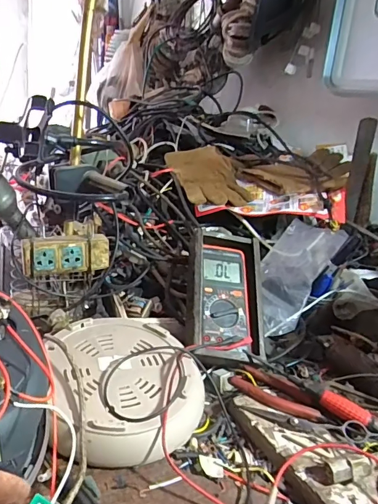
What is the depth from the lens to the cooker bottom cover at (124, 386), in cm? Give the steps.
Opposite edges: (56, 392), (205, 392)
Actual size across the line of sight ≈ 18.8 cm
Size in pixels = 205 - 56 = 149 px
Focal length ≈ 420 px
Depth = focal length * actual size / size in pixels = 420 * 18.8 / 149 = 53.0 cm
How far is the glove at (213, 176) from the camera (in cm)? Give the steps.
Opposite edges: (165, 154), (250, 199)
Actual size across the line of sight ≈ 21.6 cm
Size in pixels = sqrt((250 - 165)^2 + (199 - 154)^2) = 96 px
Depth = focal length * actual size / size in pixels = 420 * 21.6 / 96 = 94.5 cm
